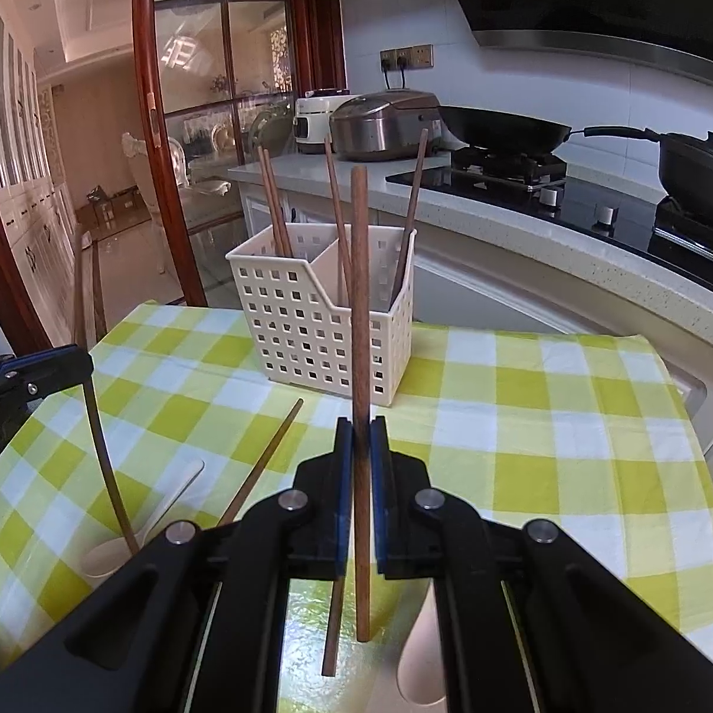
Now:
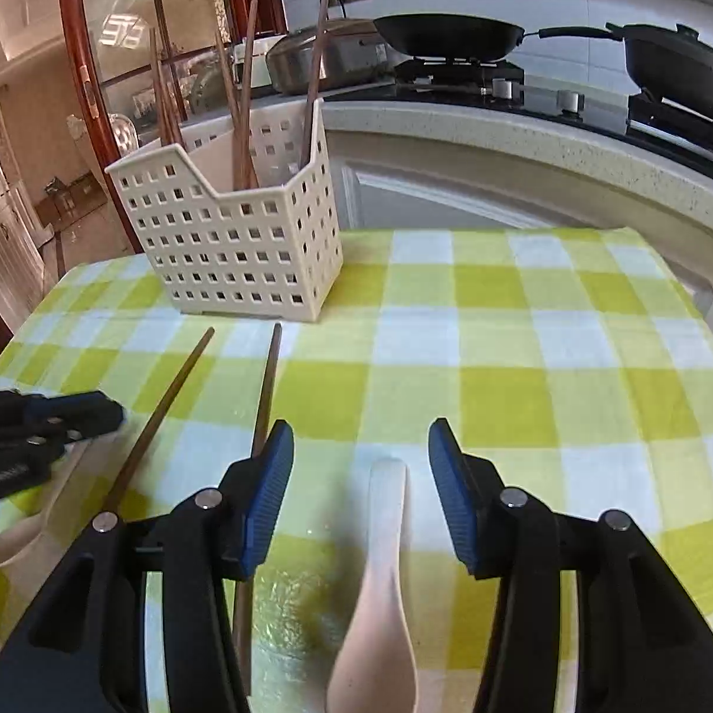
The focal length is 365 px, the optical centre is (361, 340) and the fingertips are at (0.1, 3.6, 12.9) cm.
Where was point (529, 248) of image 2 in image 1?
[556, 354]
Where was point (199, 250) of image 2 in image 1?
[304, 340]
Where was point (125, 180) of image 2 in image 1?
[244, 269]
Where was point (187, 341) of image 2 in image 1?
[279, 407]
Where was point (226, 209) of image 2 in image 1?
[337, 317]
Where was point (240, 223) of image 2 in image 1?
[346, 330]
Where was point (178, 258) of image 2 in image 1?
[281, 341]
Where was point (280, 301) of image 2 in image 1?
[364, 388]
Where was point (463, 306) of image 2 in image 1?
[501, 403]
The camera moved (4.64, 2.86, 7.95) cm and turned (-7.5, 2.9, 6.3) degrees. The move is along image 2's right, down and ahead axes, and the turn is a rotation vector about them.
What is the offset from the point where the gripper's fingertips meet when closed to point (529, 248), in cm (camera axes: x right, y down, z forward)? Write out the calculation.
In image 1: (556, 354)
Lens distortion: too large to triangulate
Depth by eye: about 30.7 cm
Right of the camera: about 15.7 cm
Down from the camera: about -8.6 cm
Offset = (right, down, depth) - fingertips = (15.7, -8.6, 30.7) - (0.1, 3.6, 12.9) = (15.6, -12.2, 17.8) cm
Between the fingers? no
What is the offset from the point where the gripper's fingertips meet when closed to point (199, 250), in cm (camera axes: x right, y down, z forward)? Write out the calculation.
In image 1: (304, 340)
Lens distortion: too large to triangulate
Depth by eye: about 23.6 cm
Right of the camera: about -11.5 cm
Down from the camera: about -6.4 cm
Offset = (right, down, depth) - fingertips = (-11.5, -6.4, 23.6) - (0.1, 3.6, 12.9) = (-11.6, -10.0, 10.7) cm
Between the fingers? no
